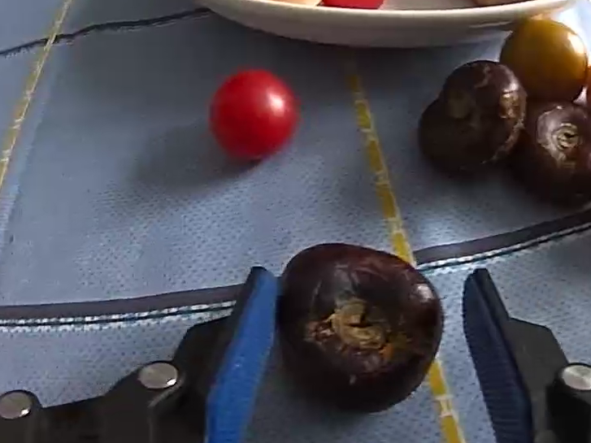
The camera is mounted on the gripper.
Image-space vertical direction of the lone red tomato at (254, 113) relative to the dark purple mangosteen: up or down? Up
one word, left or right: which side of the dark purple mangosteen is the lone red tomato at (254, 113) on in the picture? Left
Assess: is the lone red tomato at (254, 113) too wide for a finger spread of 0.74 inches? Yes
